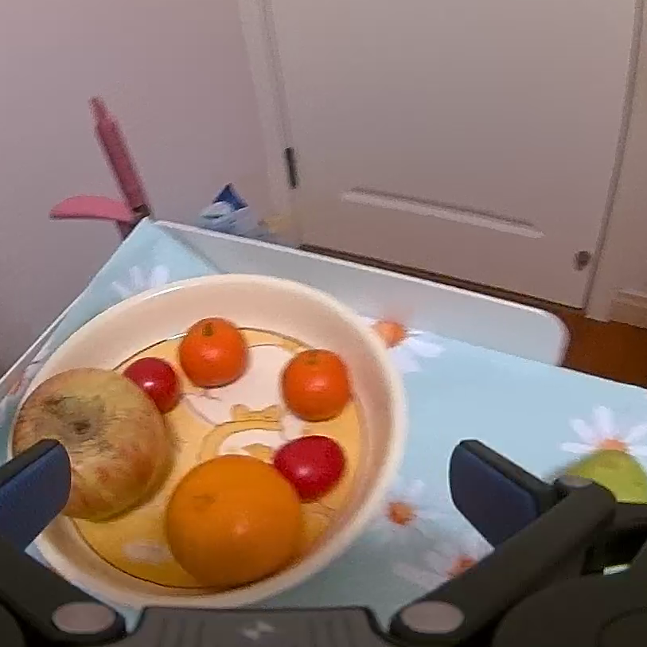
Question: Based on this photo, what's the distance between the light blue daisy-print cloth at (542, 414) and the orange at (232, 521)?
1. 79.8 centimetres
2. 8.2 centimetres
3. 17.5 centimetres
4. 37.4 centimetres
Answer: 3

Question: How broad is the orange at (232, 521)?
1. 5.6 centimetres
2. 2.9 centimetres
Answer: 1

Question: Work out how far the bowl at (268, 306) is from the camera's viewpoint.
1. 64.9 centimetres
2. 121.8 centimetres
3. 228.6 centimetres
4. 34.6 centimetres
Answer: 4

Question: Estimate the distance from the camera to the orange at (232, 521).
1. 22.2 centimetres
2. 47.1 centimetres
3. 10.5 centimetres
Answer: 1

